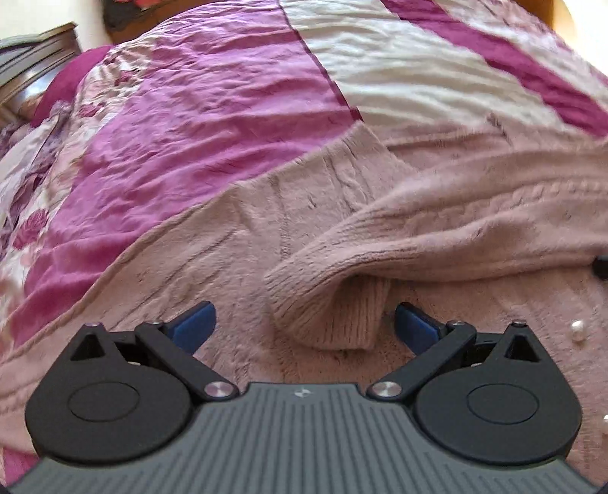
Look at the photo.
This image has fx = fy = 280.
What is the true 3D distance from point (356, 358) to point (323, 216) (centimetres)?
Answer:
about 10.0cm
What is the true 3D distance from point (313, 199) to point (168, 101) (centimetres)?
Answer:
about 39.7cm
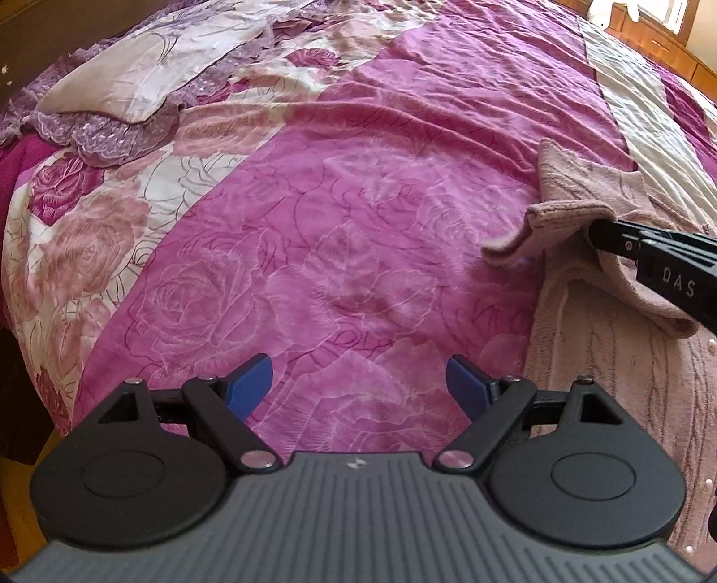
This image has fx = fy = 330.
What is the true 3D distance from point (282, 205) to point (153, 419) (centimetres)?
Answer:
about 20.9cm
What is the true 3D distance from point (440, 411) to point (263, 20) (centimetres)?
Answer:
about 67.5cm
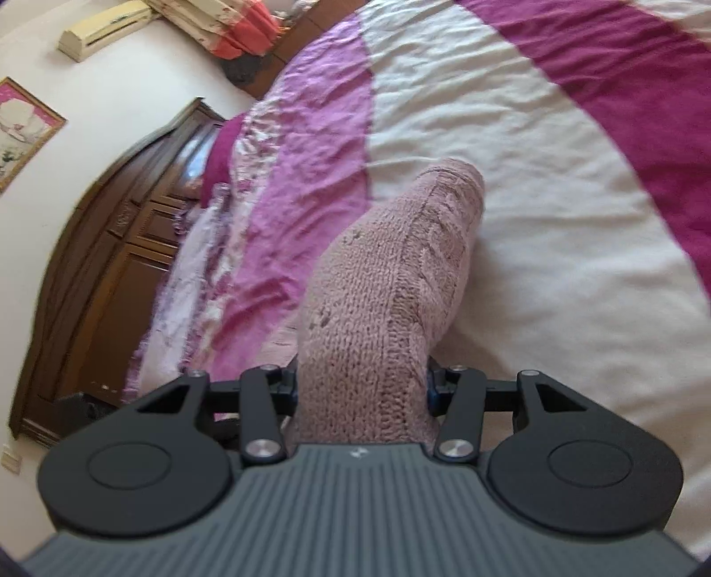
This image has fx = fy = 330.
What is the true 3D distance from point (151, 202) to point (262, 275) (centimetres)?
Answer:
about 115.5cm
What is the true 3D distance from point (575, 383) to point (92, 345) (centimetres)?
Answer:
about 135.8cm
